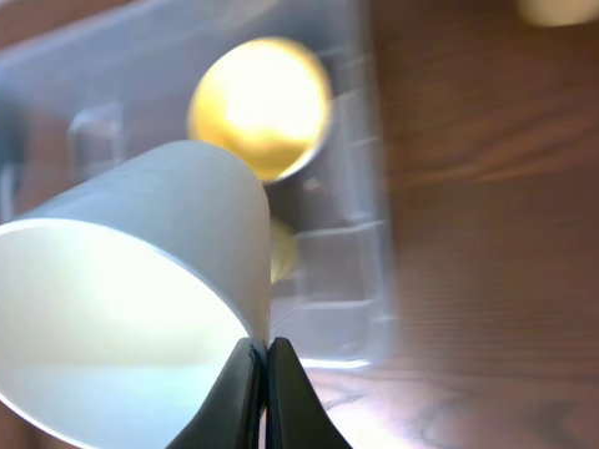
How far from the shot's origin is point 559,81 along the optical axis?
338 millimetres

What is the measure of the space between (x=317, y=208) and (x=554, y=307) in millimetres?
208

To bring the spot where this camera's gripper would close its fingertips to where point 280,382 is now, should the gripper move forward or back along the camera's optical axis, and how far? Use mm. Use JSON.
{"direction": "back", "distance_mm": 25}

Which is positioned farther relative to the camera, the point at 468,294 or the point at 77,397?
the point at 468,294

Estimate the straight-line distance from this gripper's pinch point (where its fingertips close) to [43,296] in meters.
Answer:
0.077

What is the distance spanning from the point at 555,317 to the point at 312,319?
0.649 ft

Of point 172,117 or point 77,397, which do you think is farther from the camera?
point 172,117

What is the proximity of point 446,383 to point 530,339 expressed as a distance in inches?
3.00

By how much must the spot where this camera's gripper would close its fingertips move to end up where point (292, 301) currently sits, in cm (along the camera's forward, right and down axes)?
(30.5, 0.2, 4.1)

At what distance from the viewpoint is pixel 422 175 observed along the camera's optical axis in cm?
36.7

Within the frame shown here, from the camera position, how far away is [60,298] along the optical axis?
4.93 inches

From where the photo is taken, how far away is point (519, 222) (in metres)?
0.345

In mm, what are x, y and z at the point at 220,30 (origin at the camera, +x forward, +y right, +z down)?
(326, -65, -159)

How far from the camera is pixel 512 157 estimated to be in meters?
0.347

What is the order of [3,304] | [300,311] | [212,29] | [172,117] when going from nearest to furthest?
[3,304] → [212,29] → [300,311] → [172,117]

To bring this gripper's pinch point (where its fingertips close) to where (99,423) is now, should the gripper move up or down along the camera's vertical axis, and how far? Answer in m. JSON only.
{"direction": "down", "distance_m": 0.026}

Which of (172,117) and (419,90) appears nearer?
(419,90)

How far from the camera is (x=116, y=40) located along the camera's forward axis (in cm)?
31.8

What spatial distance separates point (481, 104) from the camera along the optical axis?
0.354 meters

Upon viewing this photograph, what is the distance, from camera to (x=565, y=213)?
336 mm

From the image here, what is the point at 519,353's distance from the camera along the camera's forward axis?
0.344m

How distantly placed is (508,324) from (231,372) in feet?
1.095

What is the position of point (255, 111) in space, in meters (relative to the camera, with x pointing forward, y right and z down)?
(0.359, -0.040, -0.101)

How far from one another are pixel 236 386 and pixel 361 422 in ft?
1.165

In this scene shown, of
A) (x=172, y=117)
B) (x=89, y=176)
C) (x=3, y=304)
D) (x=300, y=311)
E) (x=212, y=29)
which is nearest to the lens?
(x=3, y=304)

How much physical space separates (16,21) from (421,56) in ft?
1.757

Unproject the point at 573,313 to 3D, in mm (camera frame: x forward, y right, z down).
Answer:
(334, 211, 69)
